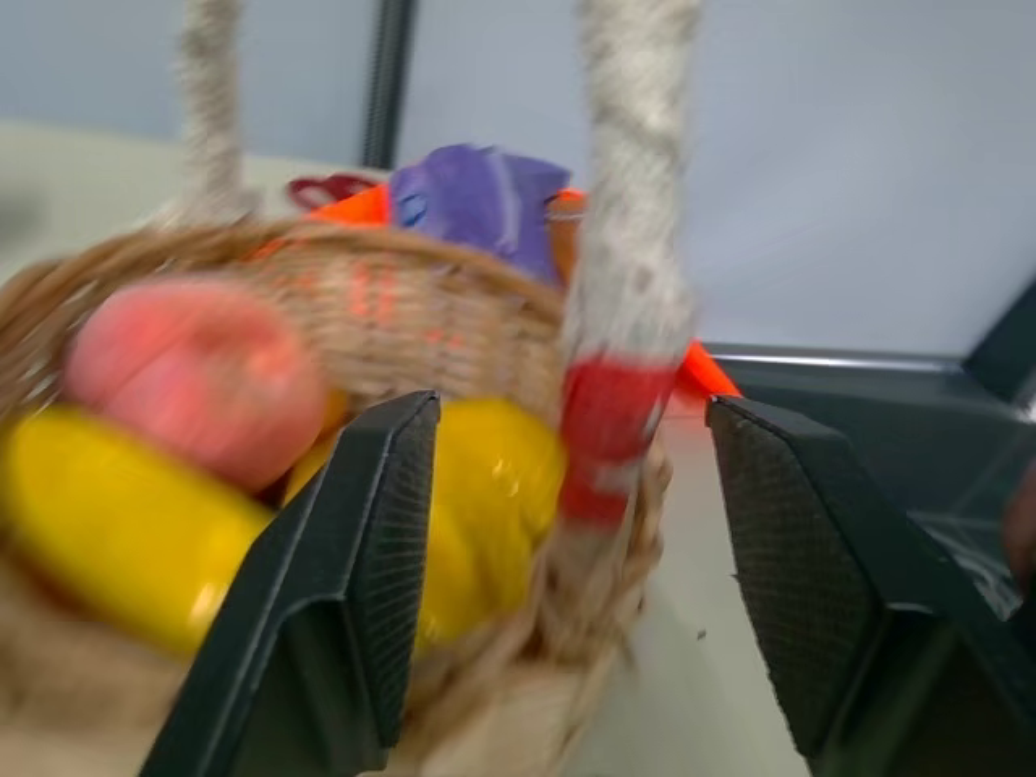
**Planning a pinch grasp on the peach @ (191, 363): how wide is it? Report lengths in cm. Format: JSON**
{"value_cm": 7.2}

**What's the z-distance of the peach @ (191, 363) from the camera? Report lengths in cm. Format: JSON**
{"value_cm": 18.0}

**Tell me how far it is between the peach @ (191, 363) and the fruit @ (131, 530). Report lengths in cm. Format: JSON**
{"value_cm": 5.1}

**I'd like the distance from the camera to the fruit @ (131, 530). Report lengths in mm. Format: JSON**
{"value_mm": 148}

